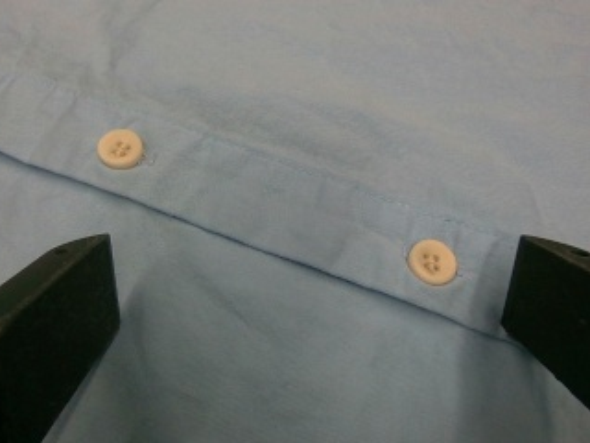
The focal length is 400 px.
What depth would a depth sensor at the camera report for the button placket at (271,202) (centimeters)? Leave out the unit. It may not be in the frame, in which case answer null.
9.8
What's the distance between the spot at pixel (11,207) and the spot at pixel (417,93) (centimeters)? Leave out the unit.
12.5
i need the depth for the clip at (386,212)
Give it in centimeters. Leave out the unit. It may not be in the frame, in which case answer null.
null
